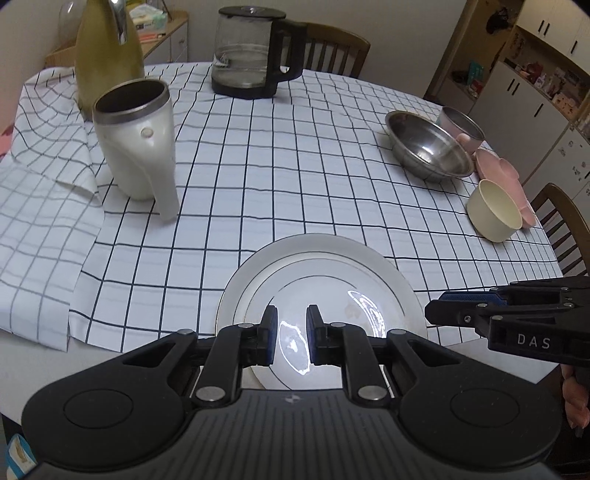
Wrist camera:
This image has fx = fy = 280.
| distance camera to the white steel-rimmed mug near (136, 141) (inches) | 9 |
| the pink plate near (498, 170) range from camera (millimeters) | 535 |
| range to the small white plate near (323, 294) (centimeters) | 28 |
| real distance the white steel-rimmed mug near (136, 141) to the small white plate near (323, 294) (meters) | 0.24 |
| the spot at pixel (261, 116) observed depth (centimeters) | 45 |
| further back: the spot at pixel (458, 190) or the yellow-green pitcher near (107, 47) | spot at pixel (458, 190) |
